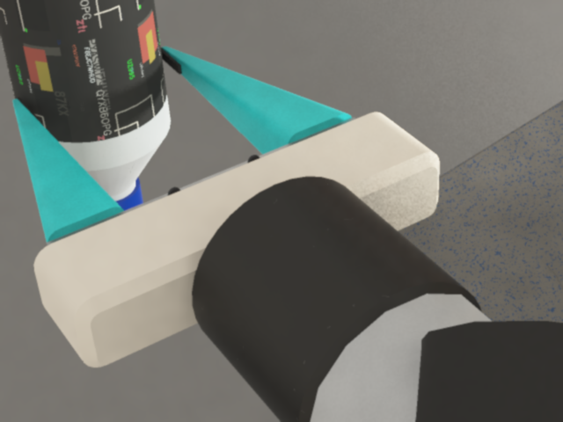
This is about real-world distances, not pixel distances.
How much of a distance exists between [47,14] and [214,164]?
1.390 m

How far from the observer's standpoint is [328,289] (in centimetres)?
35.9

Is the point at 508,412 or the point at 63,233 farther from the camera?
the point at 63,233

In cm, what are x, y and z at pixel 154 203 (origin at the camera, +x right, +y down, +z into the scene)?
(-4.5, -0.3, 42.7)

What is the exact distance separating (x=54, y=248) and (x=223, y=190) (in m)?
0.064

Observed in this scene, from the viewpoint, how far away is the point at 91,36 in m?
0.484

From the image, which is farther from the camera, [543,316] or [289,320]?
[543,316]

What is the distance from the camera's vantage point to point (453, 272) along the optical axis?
0.796 meters

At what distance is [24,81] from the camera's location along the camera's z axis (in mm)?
504

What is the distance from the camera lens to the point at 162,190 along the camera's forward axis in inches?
73.31

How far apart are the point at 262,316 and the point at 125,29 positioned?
172 mm

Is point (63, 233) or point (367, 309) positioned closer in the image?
point (367, 309)

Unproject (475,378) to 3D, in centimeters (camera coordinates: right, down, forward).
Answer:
(5.0, 4.3, 30.7)

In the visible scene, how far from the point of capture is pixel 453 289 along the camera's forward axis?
365 millimetres

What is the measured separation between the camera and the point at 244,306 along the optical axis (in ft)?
1.237

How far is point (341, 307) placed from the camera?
353mm

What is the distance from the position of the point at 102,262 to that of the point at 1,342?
1.462 m

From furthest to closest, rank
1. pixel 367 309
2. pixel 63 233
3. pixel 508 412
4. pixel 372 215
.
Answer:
pixel 63 233, pixel 372 215, pixel 367 309, pixel 508 412

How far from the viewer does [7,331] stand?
71.35 inches

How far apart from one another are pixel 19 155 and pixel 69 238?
5.085 feet

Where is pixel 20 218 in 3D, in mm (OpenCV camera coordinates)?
(-409, 12, 1879)

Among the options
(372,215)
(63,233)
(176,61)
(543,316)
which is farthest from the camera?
(543,316)

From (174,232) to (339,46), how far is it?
1527mm
